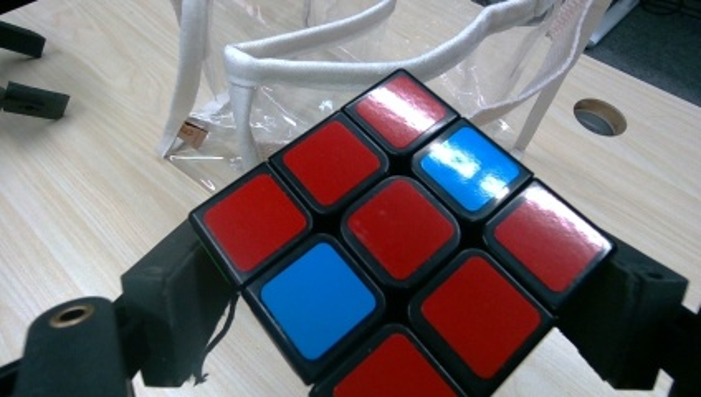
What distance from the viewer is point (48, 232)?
10.27 inches

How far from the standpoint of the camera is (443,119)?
6.5 cm

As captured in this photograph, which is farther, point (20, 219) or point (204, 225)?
point (20, 219)

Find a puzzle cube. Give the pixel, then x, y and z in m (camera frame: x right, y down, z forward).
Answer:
(397, 237), at (0.007, 0.006, 0.056)

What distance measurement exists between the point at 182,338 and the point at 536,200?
67 mm

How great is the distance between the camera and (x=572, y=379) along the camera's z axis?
224 millimetres

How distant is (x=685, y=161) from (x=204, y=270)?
42.0cm

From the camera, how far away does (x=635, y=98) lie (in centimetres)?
36.5

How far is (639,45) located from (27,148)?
2.060m

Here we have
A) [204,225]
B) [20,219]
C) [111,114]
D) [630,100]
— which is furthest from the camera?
[630,100]

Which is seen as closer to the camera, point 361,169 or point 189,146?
point 361,169

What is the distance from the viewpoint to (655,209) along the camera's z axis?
0.967 ft

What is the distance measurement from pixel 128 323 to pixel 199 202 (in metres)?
0.232

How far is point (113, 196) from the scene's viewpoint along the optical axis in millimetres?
279

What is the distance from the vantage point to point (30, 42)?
342 millimetres

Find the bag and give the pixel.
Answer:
(273,91)

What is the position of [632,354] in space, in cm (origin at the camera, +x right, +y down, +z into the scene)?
(4.9, 2.7, 6.2)

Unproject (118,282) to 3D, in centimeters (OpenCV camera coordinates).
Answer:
(-15.9, 5.7, 24.4)

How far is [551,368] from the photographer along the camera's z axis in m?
0.227
